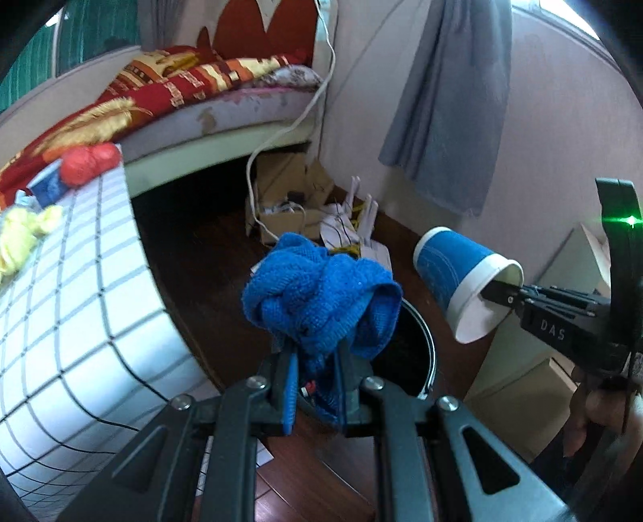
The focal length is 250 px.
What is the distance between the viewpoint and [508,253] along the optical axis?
56.6cm

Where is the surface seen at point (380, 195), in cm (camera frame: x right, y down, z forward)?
(24.3, -28.8, 84.9)

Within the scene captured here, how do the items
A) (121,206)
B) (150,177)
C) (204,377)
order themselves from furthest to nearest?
(150,177), (121,206), (204,377)

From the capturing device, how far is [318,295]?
9.8 cm

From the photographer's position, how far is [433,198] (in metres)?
0.508

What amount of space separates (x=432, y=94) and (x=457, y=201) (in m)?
0.260

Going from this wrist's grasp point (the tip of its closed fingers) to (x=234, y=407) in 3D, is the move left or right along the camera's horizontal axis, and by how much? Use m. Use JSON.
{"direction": "left", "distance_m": 0.024}

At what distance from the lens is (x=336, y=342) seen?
0.323 ft

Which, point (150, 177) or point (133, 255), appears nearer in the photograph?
point (133, 255)

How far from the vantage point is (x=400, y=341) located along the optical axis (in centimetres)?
41.5

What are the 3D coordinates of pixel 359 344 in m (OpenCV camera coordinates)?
(0.023, 0.037, 0.122)

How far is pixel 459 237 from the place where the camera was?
0.594 ft

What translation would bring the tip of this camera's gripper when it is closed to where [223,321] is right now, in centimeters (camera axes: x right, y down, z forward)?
(-23.9, 9.0, 47.5)

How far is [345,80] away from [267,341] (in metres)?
0.895

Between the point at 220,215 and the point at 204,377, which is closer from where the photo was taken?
the point at 204,377

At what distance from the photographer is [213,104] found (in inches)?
20.11

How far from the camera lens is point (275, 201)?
93.7 cm

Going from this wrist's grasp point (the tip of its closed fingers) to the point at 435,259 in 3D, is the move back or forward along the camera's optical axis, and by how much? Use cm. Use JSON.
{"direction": "forward", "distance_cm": 5.0}

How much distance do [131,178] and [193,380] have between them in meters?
0.610

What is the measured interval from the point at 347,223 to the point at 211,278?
0.505 m

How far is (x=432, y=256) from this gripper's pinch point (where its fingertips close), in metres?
0.121

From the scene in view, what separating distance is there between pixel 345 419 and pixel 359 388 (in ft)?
0.045

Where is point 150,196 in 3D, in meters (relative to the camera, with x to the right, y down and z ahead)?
(-0.782, -0.370, 0.940)

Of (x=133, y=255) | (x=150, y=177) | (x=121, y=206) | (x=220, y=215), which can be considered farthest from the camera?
(x=220, y=215)

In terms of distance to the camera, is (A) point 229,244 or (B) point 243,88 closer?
(B) point 243,88

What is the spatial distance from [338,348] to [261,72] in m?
0.792

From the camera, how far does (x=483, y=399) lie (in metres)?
0.421
